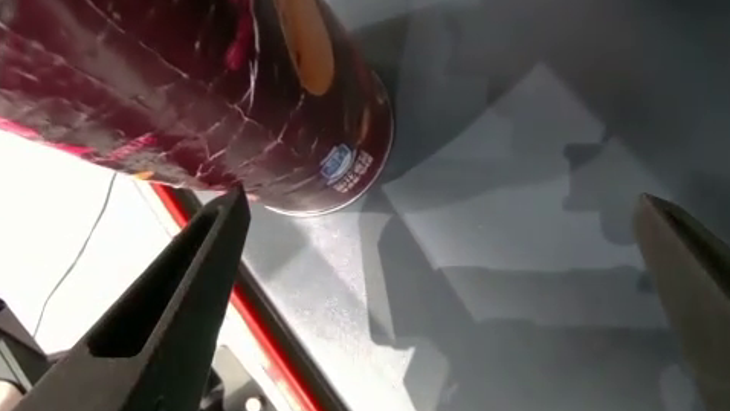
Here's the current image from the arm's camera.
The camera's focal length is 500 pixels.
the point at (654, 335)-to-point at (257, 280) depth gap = 0.040 m
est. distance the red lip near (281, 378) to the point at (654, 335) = 0.142 m
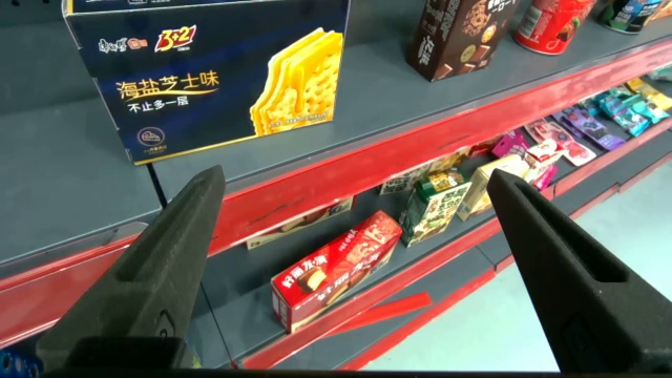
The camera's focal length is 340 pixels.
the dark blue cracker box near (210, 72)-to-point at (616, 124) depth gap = 0.738 m
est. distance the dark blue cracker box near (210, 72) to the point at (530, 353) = 1.360 m
